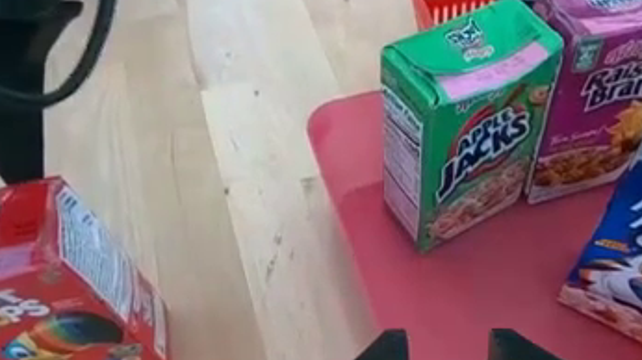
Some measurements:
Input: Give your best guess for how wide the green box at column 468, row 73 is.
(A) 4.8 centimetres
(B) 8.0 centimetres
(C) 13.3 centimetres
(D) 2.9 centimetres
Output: B
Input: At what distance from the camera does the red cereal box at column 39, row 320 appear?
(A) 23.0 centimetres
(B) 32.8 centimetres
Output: A
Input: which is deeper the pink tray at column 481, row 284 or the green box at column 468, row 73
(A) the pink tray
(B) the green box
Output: A
